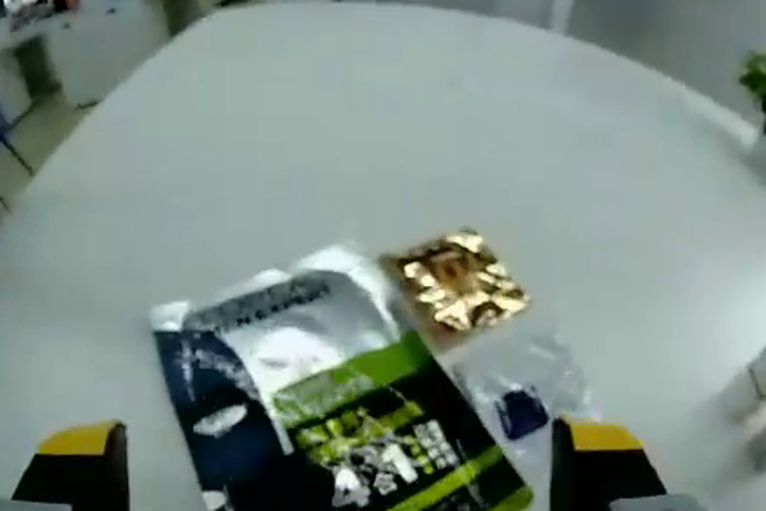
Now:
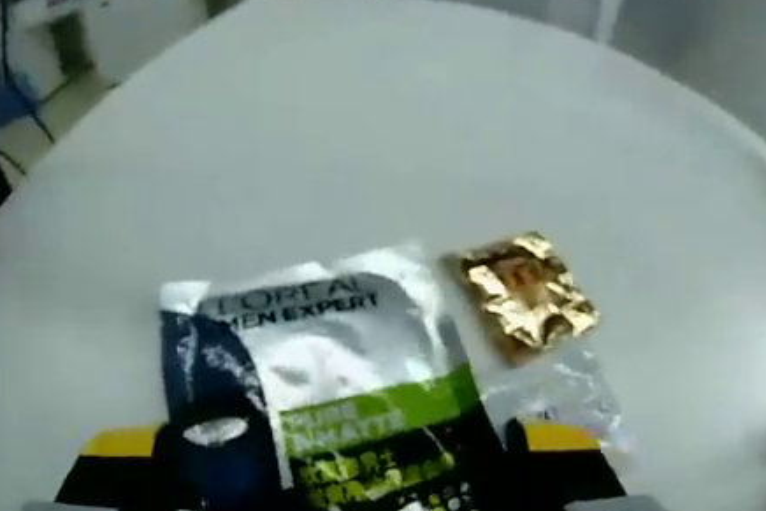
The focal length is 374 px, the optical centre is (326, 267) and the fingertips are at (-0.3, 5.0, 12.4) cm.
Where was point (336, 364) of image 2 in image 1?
[306, 347]
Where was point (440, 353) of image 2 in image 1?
[391, 325]
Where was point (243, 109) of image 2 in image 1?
[204, 132]
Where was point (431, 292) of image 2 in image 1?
[376, 280]
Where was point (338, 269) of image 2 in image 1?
[294, 271]
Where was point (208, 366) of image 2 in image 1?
[202, 368]
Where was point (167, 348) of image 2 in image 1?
[165, 361]
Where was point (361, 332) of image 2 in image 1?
[321, 319]
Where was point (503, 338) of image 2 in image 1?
[434, 323]
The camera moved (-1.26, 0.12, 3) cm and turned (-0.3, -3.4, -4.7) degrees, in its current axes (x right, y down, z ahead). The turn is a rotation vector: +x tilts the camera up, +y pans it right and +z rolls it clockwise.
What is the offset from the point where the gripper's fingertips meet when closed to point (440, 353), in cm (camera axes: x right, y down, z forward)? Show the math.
In image 1: (391, 325)
Lens distortion: too large to triangulate
Estimated depth: about 13.7 cm
Right of the camera: about 4.4 cm
Down from the camera: about 3.3 cm
From the fingertips = (right, down, depth) - fingertips = (4.4, 3.3, 13.7) - (-0.3, 5.0, 12.4) = (4.7, -1.7, 1.3) cm
Between the fingers? maybe
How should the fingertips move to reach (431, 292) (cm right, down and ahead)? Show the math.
In image 1: (376, 280)
Lens distortion: too large to triangulate
Estimated depth: about 15.9 cm
Right of the camera = (x - centre x) * depth / focal length = (431 - 326) * 15.9 / 374 = 4.5 cm
Down from the camera = (y - centre y) * depth / focal length = (292 - 267) * 15.9 / 374 = 1.1 cm
From the fingertips = (right, down, depth) - fingertips = (4.5, 1.1, 15.9) - (-0.3, 5.0, 12.4) = (4.8, -3.9, 3.5) cm
Between the fingers? no
